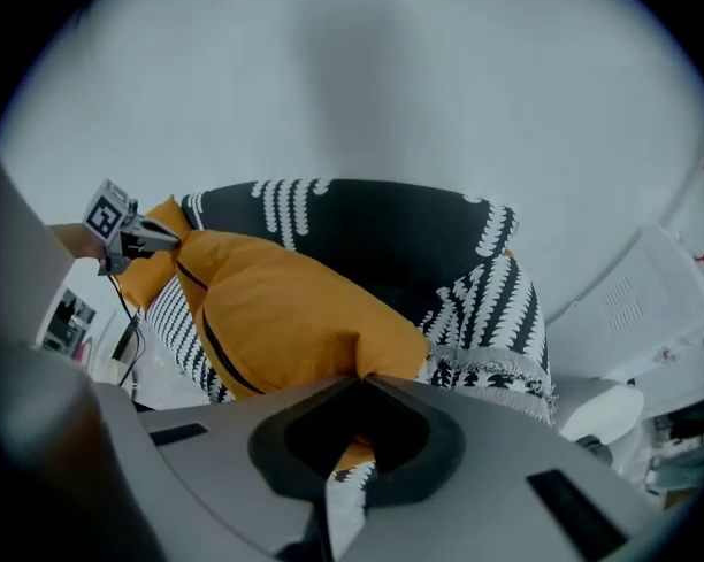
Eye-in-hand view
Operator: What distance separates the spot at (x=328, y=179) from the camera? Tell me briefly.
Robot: About 46.0 centimeters.
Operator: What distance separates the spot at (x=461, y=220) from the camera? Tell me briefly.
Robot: About 34.7 centimeters.
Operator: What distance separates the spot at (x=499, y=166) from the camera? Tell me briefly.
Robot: About 25.7 centimeters.
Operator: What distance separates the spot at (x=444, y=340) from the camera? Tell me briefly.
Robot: About 39.1 centimeters.
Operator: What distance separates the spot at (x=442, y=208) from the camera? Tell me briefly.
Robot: About 35.8 centimeters.
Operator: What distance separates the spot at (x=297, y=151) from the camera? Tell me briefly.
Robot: About 43.2 centimeters.
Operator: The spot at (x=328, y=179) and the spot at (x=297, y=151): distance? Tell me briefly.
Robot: Best guess: 13.0 centimeters.
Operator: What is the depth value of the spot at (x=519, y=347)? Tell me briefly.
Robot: It's roughly 21.3 centimeters from the lens.
